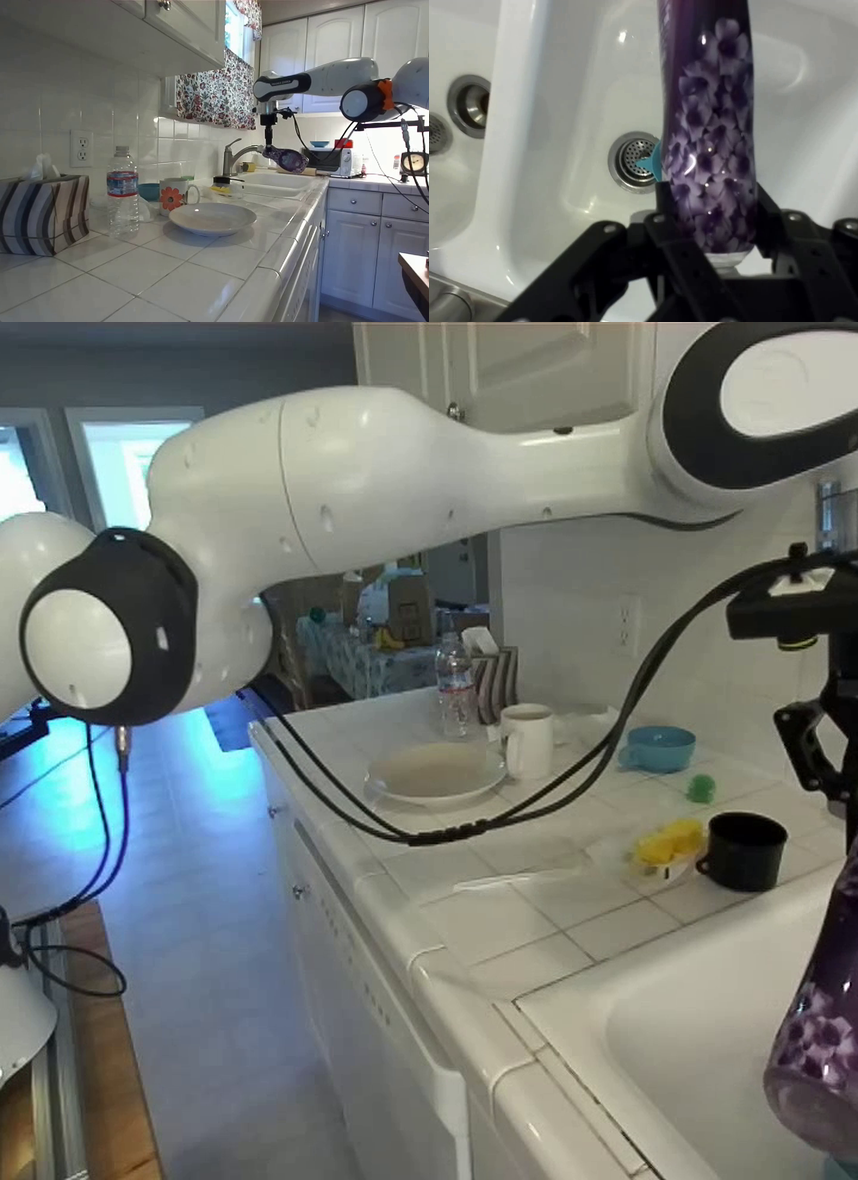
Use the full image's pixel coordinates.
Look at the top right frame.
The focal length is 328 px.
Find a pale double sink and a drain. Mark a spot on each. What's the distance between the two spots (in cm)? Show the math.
Pale double sink: pixel (583, 112), depth: about 54.9 cm
Drain: pixel (467, 107), depth: about 59.3 cm
Gap in the image plane: about 21.9 cm
Depth gap = 59.3 - 54.9 = 4.4 cm
Total distance = sqrt(gap in the image plane^2 + depth gap^2) = sqrt(21.9^2 + 4.4^2) = 22.3 cm
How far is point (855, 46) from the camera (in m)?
0.311
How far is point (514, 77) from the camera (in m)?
0.392
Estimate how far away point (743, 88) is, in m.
0.143
